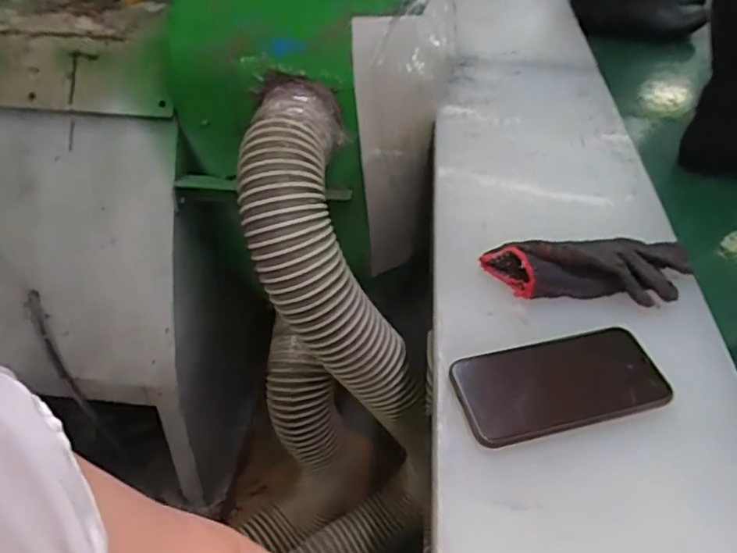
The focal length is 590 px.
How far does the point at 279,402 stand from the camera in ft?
3.246

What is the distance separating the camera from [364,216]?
0.906 m

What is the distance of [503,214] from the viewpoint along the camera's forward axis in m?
0.625

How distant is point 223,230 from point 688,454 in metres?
0.735

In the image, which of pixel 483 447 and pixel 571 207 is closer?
pixel 483 447

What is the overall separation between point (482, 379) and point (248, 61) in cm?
57.9

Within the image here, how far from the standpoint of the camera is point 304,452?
1.037 m

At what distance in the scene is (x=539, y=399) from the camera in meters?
0.439

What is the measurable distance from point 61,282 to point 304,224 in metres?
0.467

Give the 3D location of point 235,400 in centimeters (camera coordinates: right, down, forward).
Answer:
(-32.1, 29.8, 141.8)

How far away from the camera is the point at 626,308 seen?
514 mm

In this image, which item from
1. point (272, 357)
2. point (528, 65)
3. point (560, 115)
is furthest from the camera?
point (272, 357)

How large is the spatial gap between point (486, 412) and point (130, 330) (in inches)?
26.68

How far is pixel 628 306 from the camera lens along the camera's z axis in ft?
1.692

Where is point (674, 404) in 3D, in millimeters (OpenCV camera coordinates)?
(230, 96, 442)

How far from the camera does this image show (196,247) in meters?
1.024

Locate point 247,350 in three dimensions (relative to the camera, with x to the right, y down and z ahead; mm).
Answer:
(-263, 161, 1283)

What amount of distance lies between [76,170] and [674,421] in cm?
85.4

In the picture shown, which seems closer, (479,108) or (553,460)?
(553,460)

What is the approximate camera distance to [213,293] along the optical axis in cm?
113.0

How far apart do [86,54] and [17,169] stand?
0.693 feet

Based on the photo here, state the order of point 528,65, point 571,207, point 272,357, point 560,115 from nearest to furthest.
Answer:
point 571,207 → point 560,115 → point 528,65 → point 272,357

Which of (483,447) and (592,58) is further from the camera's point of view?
(592,58)
